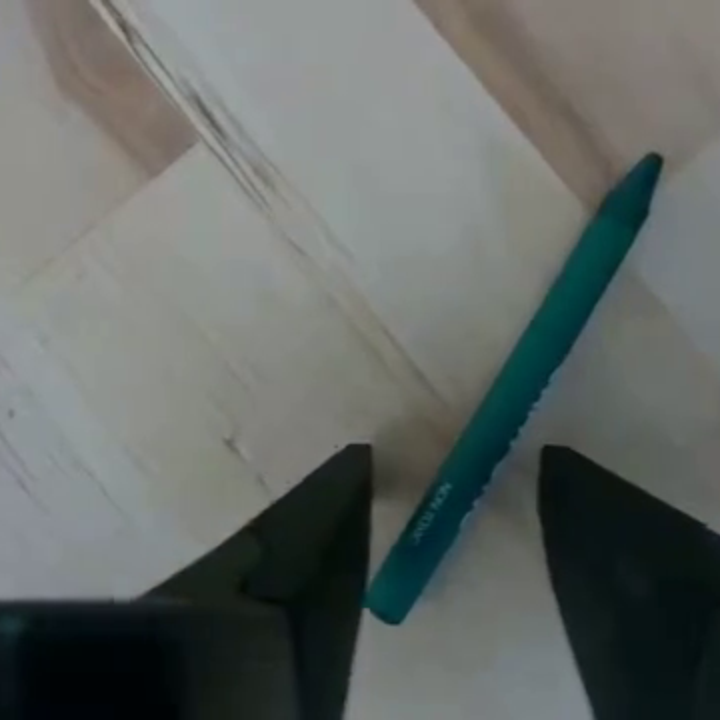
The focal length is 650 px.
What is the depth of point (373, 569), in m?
0.11
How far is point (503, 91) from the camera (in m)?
0.11
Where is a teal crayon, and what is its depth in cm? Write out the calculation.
Pixel: (573, 297)
Opposite edges: (378, 617), (657, 157)
Size in pixels = √((657 - 378)² + (617 - 157)²) = 538 px
Real size ≈ 8.5 cm
Depth = focal length × real size / size in pixels = 650 × 8.5 / 538 = 10.3 cm
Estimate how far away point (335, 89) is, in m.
0.11
